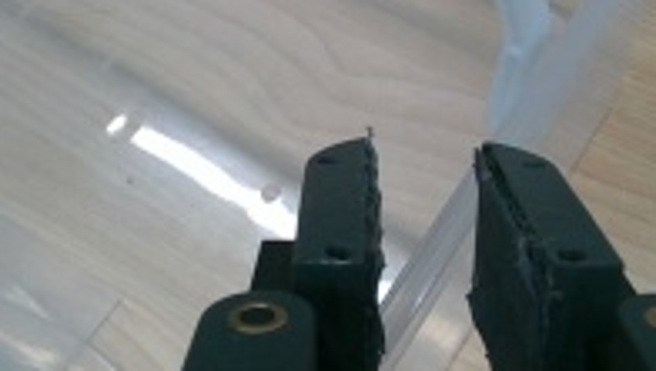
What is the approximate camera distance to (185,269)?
0.224 meters

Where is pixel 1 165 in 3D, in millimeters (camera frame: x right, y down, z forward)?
(-111, -7, 254)

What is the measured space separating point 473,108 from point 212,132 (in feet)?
0.282

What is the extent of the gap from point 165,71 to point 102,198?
2.00 inches

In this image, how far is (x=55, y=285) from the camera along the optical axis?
23.0 cm

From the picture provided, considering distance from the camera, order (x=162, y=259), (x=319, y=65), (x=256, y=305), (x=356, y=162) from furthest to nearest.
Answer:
1. (x=319, y=65)
2. (x=162, y=259)
3. (x=356, y=162)
4. (x=256, y=305)

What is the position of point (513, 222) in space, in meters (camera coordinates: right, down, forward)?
(0.022, 0.004, 0.085)

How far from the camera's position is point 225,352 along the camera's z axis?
67mm

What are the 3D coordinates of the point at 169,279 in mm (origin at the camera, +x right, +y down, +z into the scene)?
(-47, 28, 223)

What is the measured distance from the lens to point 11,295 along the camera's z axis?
231mm

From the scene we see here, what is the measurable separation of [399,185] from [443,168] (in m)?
0.014

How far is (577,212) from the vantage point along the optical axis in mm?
84

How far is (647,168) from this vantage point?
21.0 cm

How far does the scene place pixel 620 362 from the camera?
68mm

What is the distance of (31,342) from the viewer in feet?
0.731

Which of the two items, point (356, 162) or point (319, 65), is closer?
point (356, 162)

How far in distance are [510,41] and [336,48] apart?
59 millimetres

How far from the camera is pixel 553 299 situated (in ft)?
0.243

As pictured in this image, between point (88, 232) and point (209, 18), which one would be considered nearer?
point (88, 232)

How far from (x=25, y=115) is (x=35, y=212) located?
0.040 metres

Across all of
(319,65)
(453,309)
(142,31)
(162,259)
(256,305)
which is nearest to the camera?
(256,305)

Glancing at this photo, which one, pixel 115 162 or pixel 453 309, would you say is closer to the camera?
pixel 453 309

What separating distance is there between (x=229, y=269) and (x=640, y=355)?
0.167 metres
